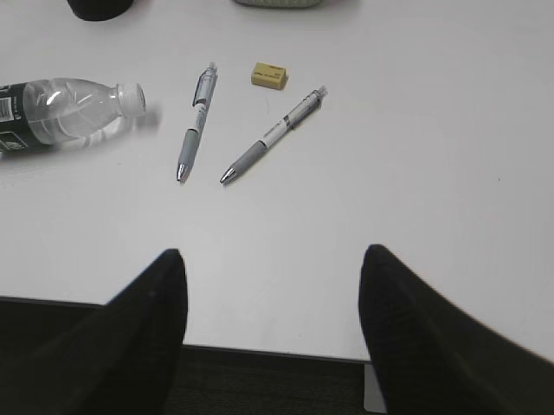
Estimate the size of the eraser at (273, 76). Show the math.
Real size ~ 3.5 cm
Opposite edges: (253, 72), (286, 79)
Apparent size = sqrt((286 - 253)**2 + (79 - 72)**2) = 34 px
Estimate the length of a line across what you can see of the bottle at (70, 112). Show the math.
Real size ~ 5.5 cm
Opposite edges: (65, 79), (74, 138)
Apparent size = sqrt((74 - 65)**2 + (138 - 79)**2) = 60 px
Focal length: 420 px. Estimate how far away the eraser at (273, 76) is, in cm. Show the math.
Distance from the camera = focal length * real size / apparent size = 420 * 3.5 / 34 = 43.2 cm
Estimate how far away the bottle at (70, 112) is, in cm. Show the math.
Distance from the camera = focal length * real size / apparent size = 420 * 5.5 / 60 = 38.5 cm
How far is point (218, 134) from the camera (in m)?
0.411
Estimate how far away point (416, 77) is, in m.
0.434
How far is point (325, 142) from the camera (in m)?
0.400
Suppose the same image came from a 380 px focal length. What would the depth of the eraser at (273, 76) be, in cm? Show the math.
Distance from the camera = focal length * real size / apparent size = 380 * 3.5 / 34 = 39.1 cm
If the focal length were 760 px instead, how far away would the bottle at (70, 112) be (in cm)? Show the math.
Distance from the camera = focal length * real size / apparent size = 760 * 5.5 / 60 = 69.7 cm
